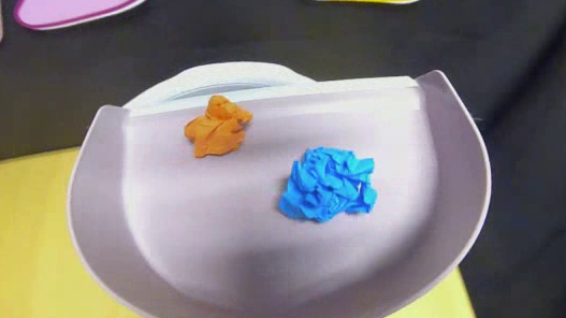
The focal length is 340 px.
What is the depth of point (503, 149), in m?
0.57
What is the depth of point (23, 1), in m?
0.22
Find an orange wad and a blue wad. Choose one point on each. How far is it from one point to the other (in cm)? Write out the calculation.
Orange wad: pixel (219, 127), depth: about 19.3 cm
Blue wad: pixel (328, 186), depth: about 16.9 cm
Offset across the image: about 6.9 cm
Depth offset = 19.3 - 16.9 = 2.4 cm
Distance = sqrt(offset across the image^2 + depth offset^2) = sqrt(6.9^2 + 2.4^2) = 7.3 cm
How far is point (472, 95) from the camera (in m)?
0.52
